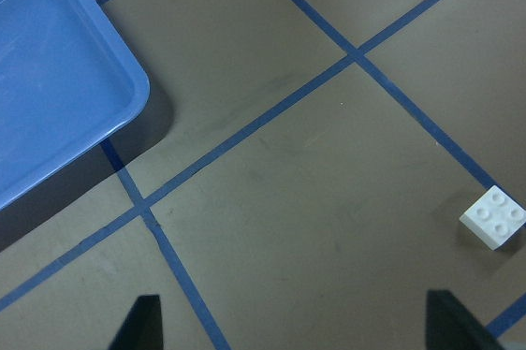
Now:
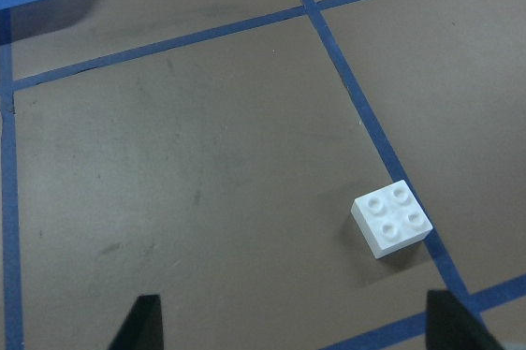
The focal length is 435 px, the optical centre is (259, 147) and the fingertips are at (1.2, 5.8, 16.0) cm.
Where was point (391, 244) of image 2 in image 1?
[505, 239]
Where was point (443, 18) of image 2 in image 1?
[466, 29]
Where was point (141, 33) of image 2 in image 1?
[227, 122]
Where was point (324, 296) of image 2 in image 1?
[466, 292]
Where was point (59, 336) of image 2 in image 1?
out of view
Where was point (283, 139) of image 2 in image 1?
[382, 177]
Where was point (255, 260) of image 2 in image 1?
[403, 281]
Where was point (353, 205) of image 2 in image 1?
[462, 216]
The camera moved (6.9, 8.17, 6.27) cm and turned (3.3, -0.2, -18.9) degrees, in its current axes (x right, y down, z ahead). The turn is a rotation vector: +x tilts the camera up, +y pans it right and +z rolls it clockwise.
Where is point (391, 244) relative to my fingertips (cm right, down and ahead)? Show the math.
Same point in image 1: (505, 239)
Lens distortion: small
With the camera's turn undone = (505, 239) rotated by (-3.3, 0.2, 18.9) degrees = (464, 342)
Disparity in y = 342 - 244 = 98 px
Pixels from centre = 342 - 147 = 195 px
Depth = (focal length × move down - pixels from centre × move ahead) / disparity = (435 × 8.17 - 195 × 6.27) / 98 = (3553.95 - 1222.65) / 98 = 2331.3 / 98 = 23.8 cm
Right of the camera = (x - centre x) × depth / focal length = (391 - 259) × 23.8 / 435 = 7.2 cm
Down from the camera = (y - centre y) × depth / focal length = (244 - 147) × 23.8 / 435 = 5.3 cm
From the fingertips = (right, down, depth) - fingertips = (7.2, 5.3, 23.8) - (1.2, 5.8, 16.0) = (6.0, -0.5, 7.8) cm
If I closed now, would that point be between the fingertips? no
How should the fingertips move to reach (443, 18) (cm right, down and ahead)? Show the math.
Same point in image 1: (466, 29)
Lens distortion: small
With the camera's turn undone = (466, 29) rotated by (-3.3, 0.2, 18.9) degrees = (489, 128)
Disparity in y = 128 - 18 = 110 px
Pixels from centre = 128 - 147 = -19 px
Depth = (focal length × move down - pixels from centre × move ahead) / disparity = (435 × 8.17 - (-19) × 6.27) / 110 = (3553.95 - (-119.13)) / 110 = 3673.08 / 110 = 33.4 cm
Right of the camera = (x - centre x) × depth / focal length = (443 - 259) × 33.4 / 435 = 14.1 cm
Down from the camera = (y - centre y) × depth / focal length = (18 - 147) × 33.4 / 435 = -9.9 cm
From the fingertips = (right, down, depth) - fingertips = (14.1, -9.9, 33.4) - (1.2, 5.8, 16.0) = (12.9, -15.7, 17.4) cm
If I closed now, would that point be between the fingertips? no
